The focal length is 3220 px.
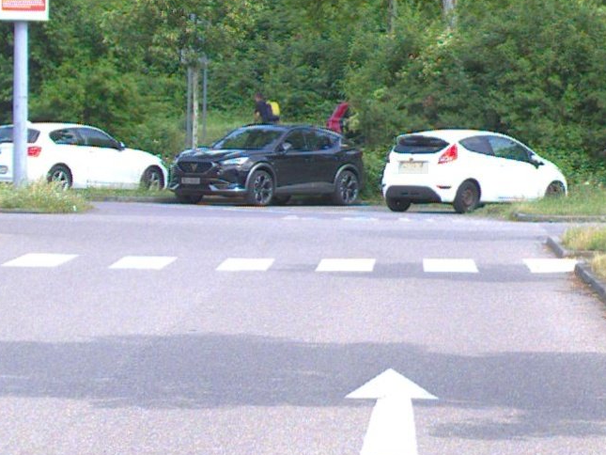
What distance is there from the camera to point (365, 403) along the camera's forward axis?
16571mm

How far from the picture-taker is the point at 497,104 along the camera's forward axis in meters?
65.8

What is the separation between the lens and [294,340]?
20884mm

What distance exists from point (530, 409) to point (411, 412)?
2.30 feet

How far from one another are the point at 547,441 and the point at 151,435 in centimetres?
182

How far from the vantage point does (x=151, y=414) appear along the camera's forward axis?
1587 cm

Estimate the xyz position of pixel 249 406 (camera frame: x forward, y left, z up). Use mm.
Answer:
(16352, 268, -901)

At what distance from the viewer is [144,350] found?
19.9m

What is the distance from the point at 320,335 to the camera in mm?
21448

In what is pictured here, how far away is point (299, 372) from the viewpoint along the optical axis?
1848 centimetres

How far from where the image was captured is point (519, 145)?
5631 centimetres

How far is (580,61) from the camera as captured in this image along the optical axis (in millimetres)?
65044

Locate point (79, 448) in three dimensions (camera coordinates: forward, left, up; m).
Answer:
(14.34, 0.99, -0.97)

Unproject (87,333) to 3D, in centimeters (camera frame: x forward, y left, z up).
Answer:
(2144, 143, -70)
